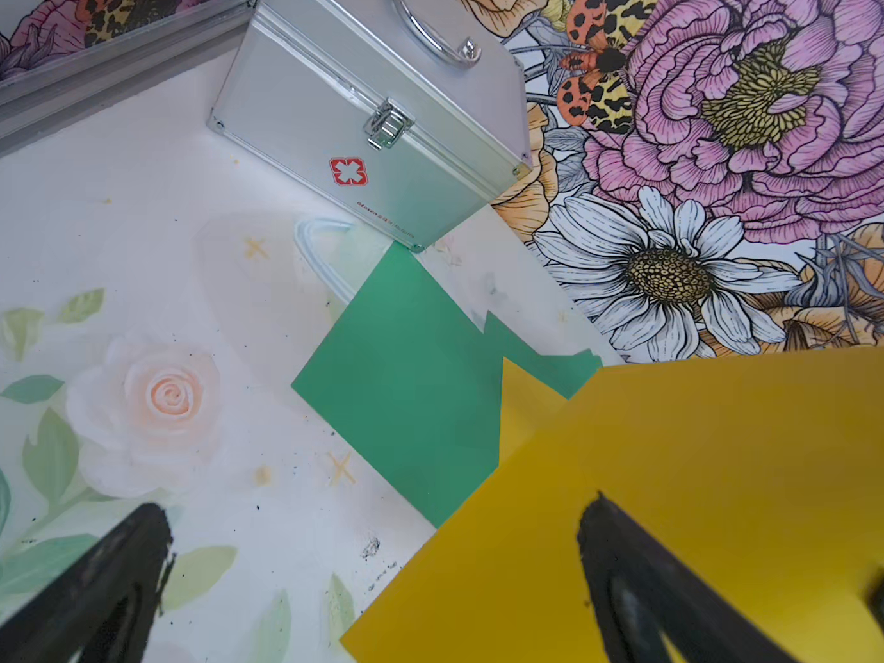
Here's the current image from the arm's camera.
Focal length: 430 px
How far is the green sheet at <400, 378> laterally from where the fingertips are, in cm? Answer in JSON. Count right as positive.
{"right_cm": 1.8}

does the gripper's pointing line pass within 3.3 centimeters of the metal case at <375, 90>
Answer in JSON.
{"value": false}

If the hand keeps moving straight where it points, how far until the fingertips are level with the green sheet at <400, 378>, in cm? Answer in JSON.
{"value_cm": 26.3}

